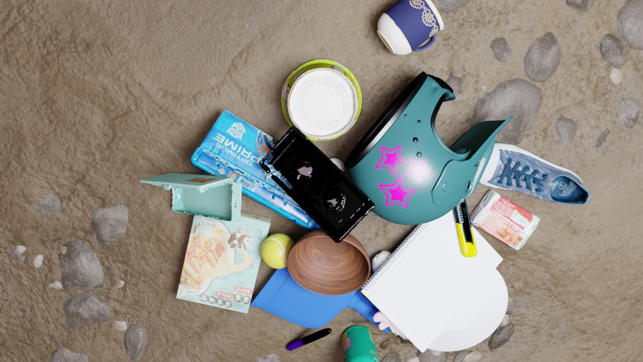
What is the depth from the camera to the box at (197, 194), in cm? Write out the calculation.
Opposite edges: (140, 181), (241, 193)
Physical span across the view ≈ 17.4 cm
Apparent span = √((241 − 140)² + (193 − 181)²) = 102 px
Focal length ≈ 460 px
Distance = focal length × physical span ÷ apparent span = 460 × 17.4 ÷ 102 = 78.5 cm
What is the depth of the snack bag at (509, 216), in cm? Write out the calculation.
Opposite edges: (478, 204), (530, 236)
Physical span across the view ≈ 12.0 cm
Apparent span = √((530 − 478)² + (236 − 204)²) = 61 px
Distance = focal length × physical span ÷ apparent span = 460 × 12.0 ÷ 61 = 90.5 cm
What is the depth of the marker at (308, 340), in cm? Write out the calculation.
Opposite edges: (285, 348), (331, 330)
Physical span across the view ≈ 9.9 cm
Apparent span = √((331 − 285)² + (348 − 330)²) = 49 px
Distance = focal length × physical span ÷ apparent span = 460 × 9.9 ÷ 49 = 92.9 cm
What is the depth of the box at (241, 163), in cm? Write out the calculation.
Opposite edges: (193, 153), (317, 225)
Physical span across the view ≈ 26.3 cm
Apparent span = √((317 − 193)² + (225 − 153)²) = 143 px
Distance = focal length × physical span ÷ apparent span = 460 × 26.3 ÷ 143 = 84.6 cm
